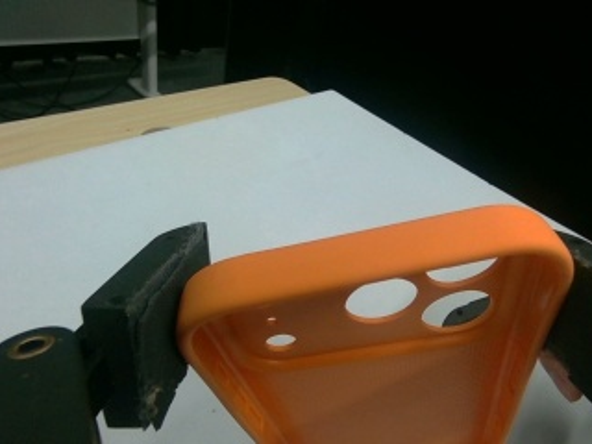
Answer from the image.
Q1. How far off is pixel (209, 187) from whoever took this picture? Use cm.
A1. That's 34.6 cm.

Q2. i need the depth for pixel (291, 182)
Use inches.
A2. Roughly 14.8 in from the viewpoint.

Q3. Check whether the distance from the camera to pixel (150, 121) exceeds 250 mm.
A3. Yes.

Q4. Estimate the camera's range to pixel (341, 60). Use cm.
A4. Close to 139.7 cm.

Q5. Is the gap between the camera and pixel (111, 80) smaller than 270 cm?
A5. Yes.

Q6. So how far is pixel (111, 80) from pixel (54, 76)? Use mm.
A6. Looks like 211 mm.

